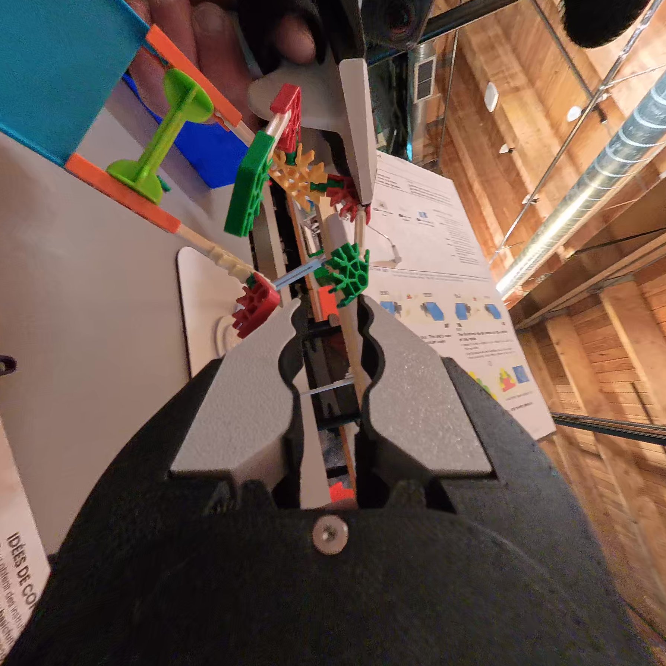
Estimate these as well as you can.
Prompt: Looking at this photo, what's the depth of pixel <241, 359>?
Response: Roughly 9.3 cm

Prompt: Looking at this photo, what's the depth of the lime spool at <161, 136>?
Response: Roughly 9.4 cm

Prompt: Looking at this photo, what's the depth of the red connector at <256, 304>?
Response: Roughly 13.2 cm

